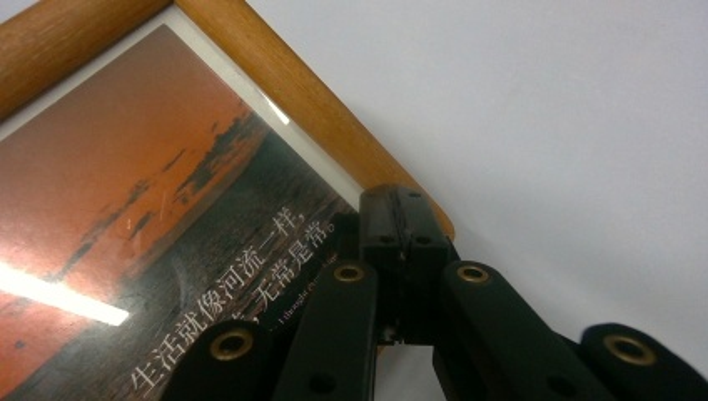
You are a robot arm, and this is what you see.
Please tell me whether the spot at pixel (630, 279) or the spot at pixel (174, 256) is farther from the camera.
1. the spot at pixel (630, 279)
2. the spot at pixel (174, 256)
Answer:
1
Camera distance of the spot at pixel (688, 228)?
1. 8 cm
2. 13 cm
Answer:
2
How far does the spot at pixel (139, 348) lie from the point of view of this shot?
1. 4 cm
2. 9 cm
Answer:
2
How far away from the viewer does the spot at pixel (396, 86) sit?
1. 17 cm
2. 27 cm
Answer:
1
